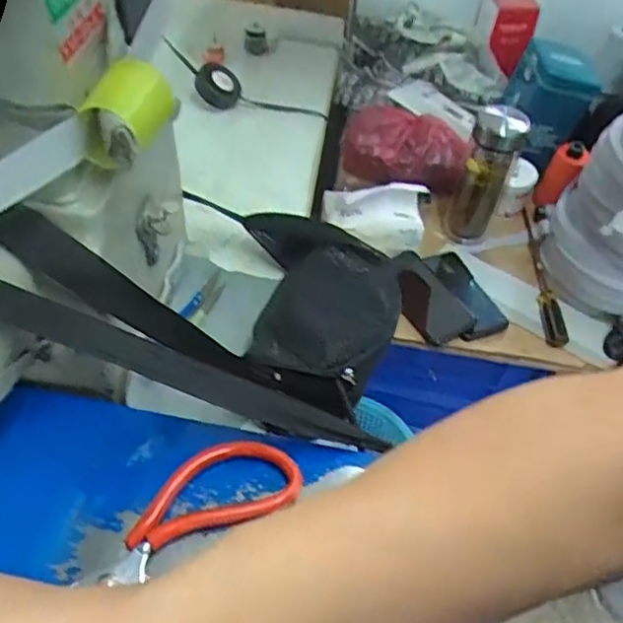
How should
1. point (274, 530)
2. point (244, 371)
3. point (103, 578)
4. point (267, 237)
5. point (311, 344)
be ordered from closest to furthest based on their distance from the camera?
point (274, 530)
point (103, 578)
point (244, 371)
point (311, 344)
point (267, 237)

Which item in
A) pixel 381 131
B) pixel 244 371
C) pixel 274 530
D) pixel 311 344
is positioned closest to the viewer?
pixel 274 530

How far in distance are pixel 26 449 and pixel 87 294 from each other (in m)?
0.162

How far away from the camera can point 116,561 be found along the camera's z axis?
1.144 feet

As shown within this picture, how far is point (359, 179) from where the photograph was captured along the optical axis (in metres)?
1.127

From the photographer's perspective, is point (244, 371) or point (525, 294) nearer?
point (244, 371)

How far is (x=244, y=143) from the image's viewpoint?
0.736m

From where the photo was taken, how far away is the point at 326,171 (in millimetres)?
1022

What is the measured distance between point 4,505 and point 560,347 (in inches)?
28.28

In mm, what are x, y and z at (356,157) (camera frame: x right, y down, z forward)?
(78, -269, 1081)

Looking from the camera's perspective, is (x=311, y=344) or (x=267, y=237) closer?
(x=311, y=344)

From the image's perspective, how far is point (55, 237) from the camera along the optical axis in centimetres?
34.8

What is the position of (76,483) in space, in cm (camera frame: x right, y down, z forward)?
(-17.9, 13.1, 47.1)

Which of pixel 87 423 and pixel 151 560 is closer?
pixel 151 560

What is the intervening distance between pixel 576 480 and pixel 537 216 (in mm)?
924

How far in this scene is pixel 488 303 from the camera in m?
0.894

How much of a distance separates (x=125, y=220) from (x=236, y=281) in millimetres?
136

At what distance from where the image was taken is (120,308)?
370 millimetres

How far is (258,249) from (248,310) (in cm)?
6.4

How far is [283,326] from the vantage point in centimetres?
45.1

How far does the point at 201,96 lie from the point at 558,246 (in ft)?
1.854

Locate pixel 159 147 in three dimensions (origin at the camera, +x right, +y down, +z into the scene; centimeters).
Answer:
(-10.5, -11.3, 42.8)

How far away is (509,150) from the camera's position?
0.926m
